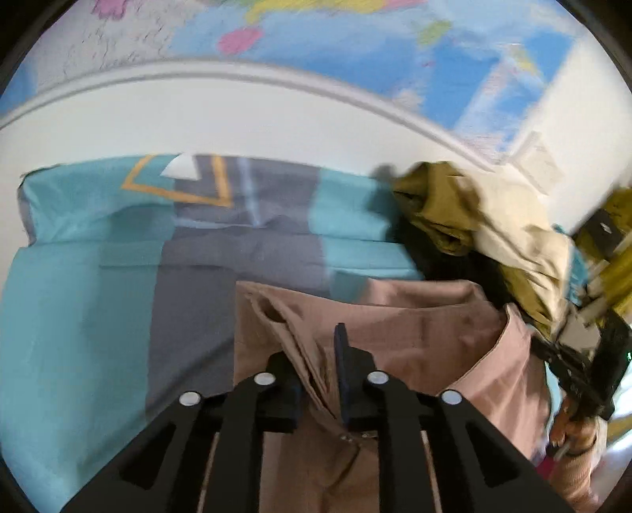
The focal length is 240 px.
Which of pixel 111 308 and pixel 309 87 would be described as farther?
pixel 309 87

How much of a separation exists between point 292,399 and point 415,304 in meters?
0.189

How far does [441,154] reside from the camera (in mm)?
271

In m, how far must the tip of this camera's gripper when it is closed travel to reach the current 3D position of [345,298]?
0.105

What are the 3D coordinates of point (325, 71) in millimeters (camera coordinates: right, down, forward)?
(9, -187, 173)

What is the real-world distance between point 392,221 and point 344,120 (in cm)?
15.9

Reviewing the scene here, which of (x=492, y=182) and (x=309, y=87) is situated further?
(x=492, y=182)

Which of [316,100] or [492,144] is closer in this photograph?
[316,100]

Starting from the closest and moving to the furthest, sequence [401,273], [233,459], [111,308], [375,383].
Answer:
[233,459] < [375,383] < [111,308] < [401,273]

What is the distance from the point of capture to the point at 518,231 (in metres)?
0.238

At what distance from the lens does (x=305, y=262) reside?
0.782 feet

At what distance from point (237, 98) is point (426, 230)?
26.0 cm

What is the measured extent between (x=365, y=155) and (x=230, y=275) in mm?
205

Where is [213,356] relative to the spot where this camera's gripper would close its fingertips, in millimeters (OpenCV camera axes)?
(-75, 29, 31)

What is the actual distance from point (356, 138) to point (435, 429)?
27.3 cm

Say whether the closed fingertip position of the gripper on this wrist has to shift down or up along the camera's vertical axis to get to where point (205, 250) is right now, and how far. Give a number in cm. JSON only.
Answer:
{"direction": "up", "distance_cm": 5.3}

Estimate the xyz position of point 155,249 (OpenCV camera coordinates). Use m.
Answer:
(-0.149, -0.020, 0.191)

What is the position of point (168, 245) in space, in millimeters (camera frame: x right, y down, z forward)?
(-137, -24, 198)

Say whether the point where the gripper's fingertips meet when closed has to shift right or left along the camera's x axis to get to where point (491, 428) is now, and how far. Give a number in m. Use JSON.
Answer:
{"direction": "right", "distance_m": 0.054}

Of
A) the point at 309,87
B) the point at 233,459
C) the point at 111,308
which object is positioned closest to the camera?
the point at 233,459

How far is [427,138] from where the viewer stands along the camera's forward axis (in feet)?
0.821

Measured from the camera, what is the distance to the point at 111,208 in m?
0.201

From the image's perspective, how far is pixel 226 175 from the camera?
0.236 metres

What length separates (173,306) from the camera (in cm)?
17.0

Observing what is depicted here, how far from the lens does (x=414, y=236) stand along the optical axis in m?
0.304

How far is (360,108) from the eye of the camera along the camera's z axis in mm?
212

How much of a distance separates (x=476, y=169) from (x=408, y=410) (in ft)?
1.238
